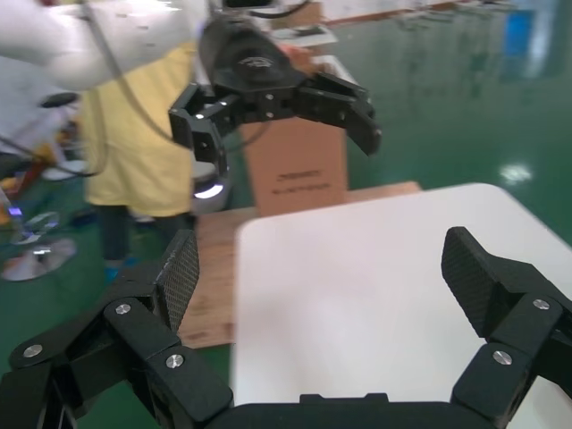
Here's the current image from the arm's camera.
depth of the point at (282, 379)
Options: 0.91 metres | 0.49 metres
0.49 metres

Would the point at (423, 290) be more than 1 metre from the camera in this shot?
Options: No | Yes
No

How far away does the point at (434, 319) sit from the point where this was shot?
Options: 0.99 metres | 0.31 metres | 0.56 metres
0.56 metres

Is it the point at (369, 213) or the point at (416, 294) that's farther from the camera?
Options: the point at (416, 294) | the point at (369, 213)
the point at (369, 213)

How far does the point at (469, 396) lie from the point of view of this shot?
Options: 0.07 metres | 0.14 metres | 0.03 metres | 0.02 metres
0.07 metres

